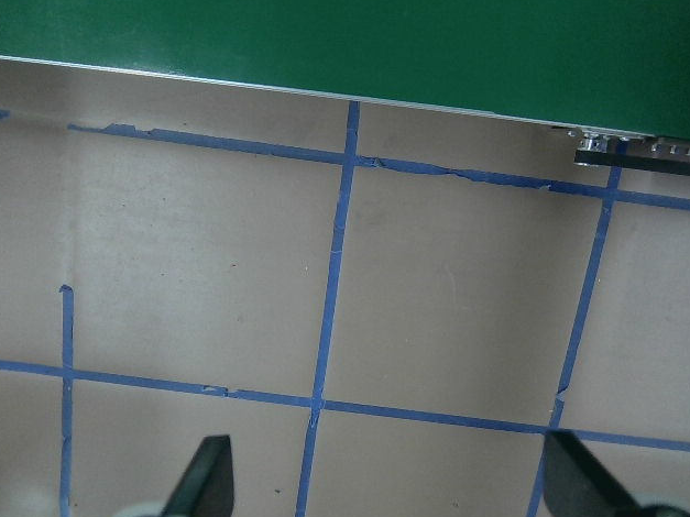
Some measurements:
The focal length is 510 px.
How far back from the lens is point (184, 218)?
46.2 cm
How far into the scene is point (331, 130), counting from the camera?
44.3 cm
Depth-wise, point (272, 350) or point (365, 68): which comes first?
Point (365, 68)
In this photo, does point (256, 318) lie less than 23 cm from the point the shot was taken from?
No
